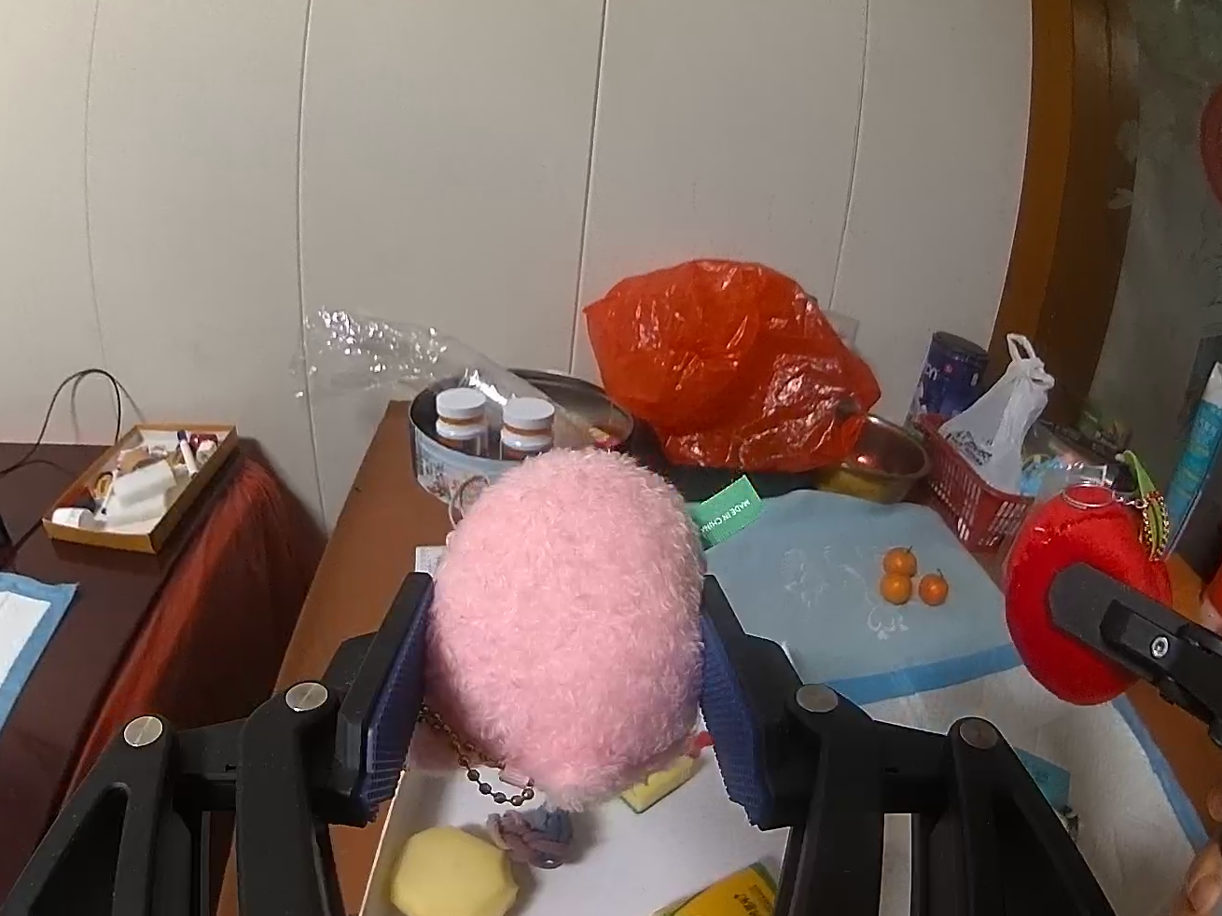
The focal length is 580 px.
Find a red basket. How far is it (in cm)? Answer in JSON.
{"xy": [982, 513], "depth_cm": 55.0}
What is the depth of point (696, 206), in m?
0.712
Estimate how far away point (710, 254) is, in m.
0.745
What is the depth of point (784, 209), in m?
0.717
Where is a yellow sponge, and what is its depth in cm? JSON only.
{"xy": [453, 884], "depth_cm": 23.2}
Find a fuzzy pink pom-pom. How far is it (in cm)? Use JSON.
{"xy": [562, 657], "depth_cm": 9.0}
